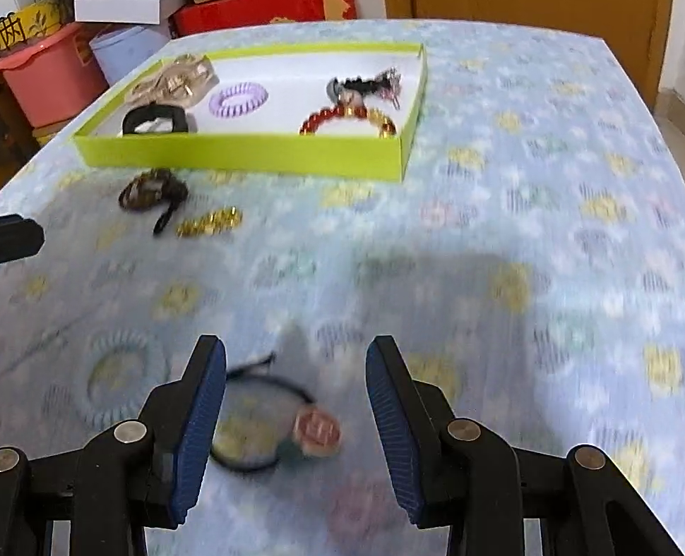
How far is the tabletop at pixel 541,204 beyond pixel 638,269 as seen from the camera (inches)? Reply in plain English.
The tabletop at pixel 541,204 is 1.5 in farther back.
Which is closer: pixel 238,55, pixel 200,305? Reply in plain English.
Pixel 200,305, by the look of it.
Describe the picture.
A black gripper reaches over a cloth-covered table with hair ties and bracelets, some of them in a shallow green-edged box.
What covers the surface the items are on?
A light blue patterned tablecloth
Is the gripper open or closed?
The gripper is open.
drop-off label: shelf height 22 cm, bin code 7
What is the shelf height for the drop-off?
22 cm
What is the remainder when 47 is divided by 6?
The remainder is 5.
